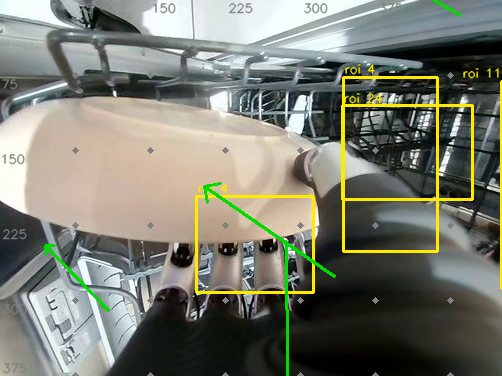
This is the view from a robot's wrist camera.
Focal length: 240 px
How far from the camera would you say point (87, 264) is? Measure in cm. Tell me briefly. Looking through the camera, point (87, 264) is about 21.4 cm away.
